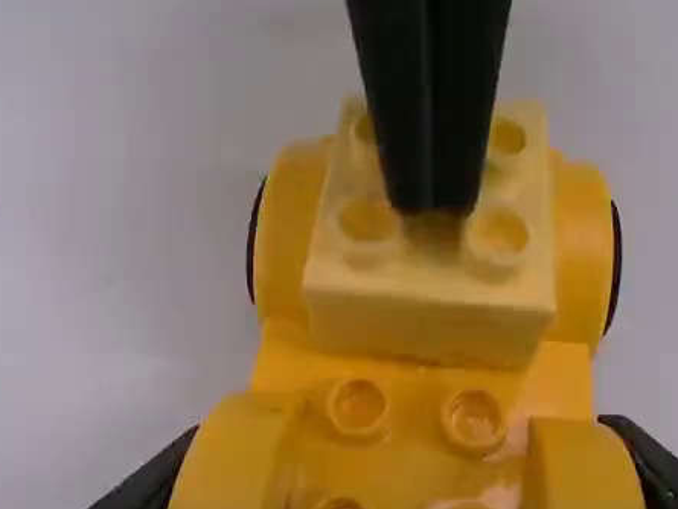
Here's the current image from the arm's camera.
Question: What's the depth of the pale yellow brick at <430, 316> in this frame? (in centimetres)
Answer: Around 7.6 cm.

Question: What's the length of the vector from the pale yellow brick at <430, 316> to the spot at <564, 244>? (in centimetres)
Answer: Around 2.6 cm.

Question: Say the depth of the spot at <564, 244>. (in centimetres)
Answer: Around 8.5 cm.

Question: distance from camera to the spot at <87, 265>? (in centimetres)
Answer: Around 12.9 cm.

Question: Pick the farther one: the spot at <69, 43> or the spot at <427, 43>.
Answer: The spot at <69, 43>.

